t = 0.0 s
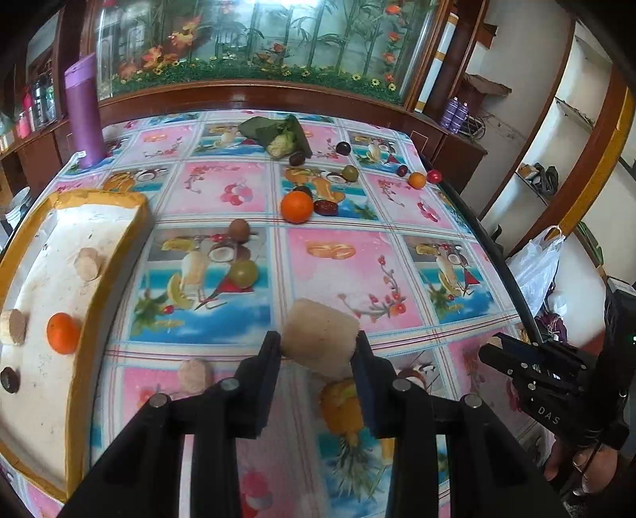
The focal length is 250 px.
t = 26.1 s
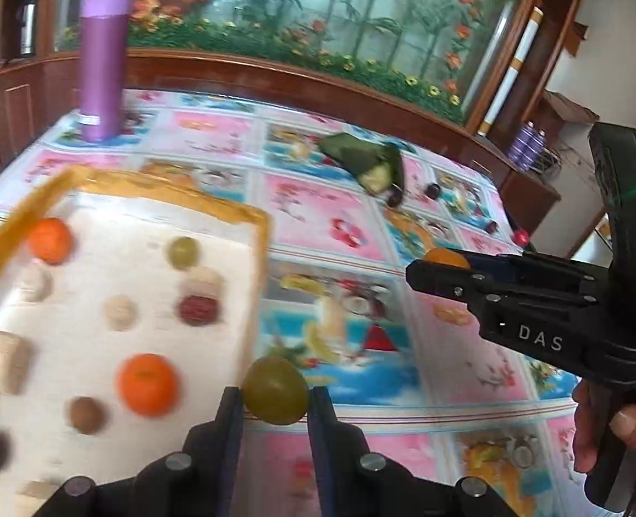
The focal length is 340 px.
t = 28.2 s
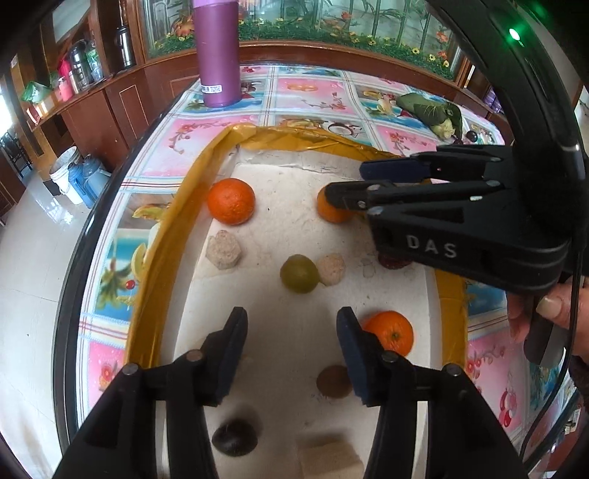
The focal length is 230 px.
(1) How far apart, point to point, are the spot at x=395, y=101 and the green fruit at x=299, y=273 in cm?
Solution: 39.9
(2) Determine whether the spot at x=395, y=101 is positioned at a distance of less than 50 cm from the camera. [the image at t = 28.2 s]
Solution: yes
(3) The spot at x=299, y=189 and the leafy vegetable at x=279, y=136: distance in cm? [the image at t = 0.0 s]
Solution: 13.3
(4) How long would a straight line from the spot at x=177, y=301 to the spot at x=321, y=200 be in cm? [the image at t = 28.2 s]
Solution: 12.6
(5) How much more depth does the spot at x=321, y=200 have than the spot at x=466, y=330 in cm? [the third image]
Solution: 6.2
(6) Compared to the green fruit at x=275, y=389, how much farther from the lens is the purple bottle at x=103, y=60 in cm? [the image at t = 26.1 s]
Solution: 18.3
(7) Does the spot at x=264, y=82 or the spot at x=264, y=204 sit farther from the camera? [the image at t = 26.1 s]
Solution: spot at x=264, y=82
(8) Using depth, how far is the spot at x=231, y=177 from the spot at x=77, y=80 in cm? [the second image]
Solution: 115.3
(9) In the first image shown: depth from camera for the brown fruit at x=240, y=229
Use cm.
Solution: 22.1
